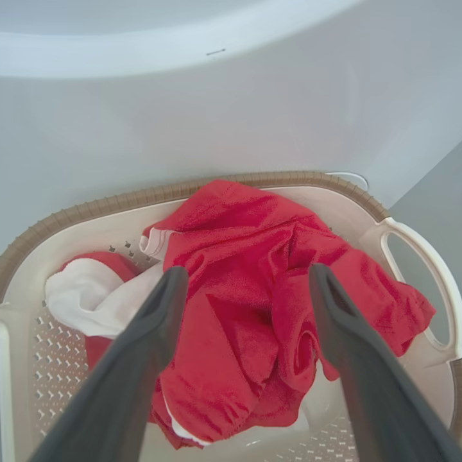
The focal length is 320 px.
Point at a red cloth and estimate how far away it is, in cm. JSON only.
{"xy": [251, 238], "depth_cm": 23.1}
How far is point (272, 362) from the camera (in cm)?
20.6
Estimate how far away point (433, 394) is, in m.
0.220
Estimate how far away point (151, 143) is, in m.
0.204
